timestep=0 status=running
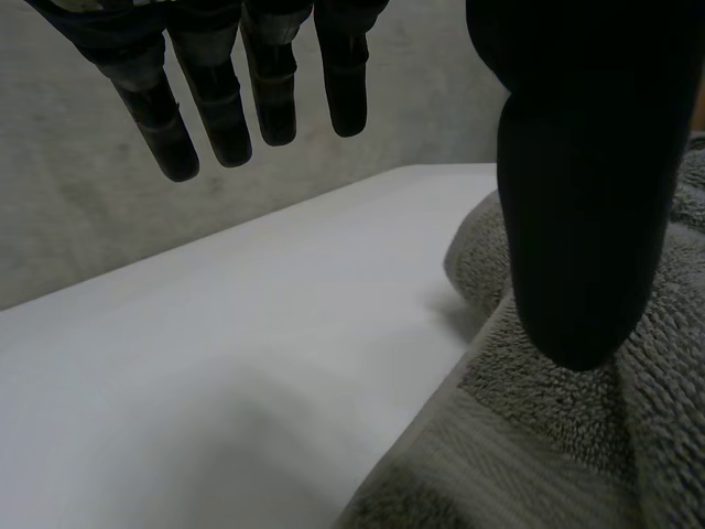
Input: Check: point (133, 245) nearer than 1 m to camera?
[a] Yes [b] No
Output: [a] Yes
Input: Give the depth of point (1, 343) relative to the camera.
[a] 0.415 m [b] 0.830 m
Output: [a] 0.415 m
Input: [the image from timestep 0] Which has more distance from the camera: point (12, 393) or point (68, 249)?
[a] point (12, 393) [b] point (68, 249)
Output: [b] point (68, 249)
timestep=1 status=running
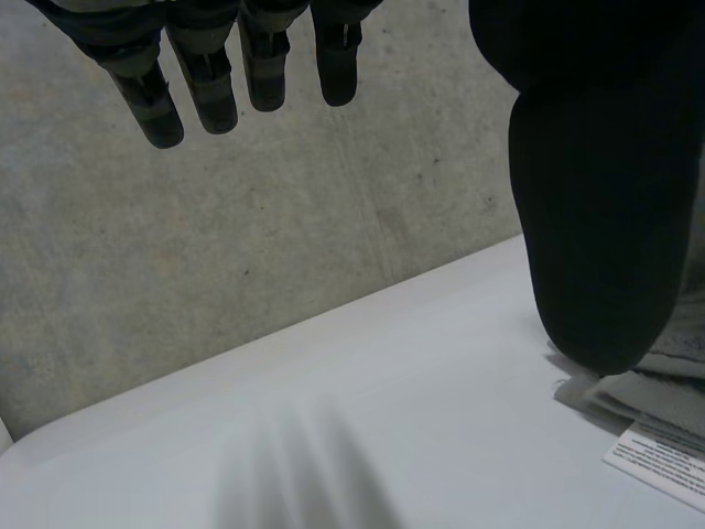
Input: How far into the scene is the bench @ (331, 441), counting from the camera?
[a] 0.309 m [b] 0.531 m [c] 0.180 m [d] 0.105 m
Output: [a] 0.309 m
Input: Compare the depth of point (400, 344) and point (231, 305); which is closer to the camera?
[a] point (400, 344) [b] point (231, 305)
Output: [a] point (400, 344)
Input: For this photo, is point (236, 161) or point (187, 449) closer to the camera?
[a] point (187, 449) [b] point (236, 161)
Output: [a] point (187, 449)
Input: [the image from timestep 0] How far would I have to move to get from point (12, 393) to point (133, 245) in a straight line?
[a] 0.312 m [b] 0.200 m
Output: [a] 0.312 m
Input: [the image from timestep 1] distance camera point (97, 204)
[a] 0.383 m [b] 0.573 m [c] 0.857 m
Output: [b] 0.573 m
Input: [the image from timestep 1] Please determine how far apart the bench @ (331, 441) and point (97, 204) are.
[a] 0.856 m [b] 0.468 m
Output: [b] 0.468 m
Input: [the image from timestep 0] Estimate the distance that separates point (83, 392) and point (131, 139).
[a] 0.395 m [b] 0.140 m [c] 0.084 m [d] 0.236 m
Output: [a] 0.395 m
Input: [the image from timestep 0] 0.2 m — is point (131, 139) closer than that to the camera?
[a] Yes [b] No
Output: [b] No
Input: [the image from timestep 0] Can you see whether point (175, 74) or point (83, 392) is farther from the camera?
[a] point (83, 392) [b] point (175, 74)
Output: [b] point (175, 74)
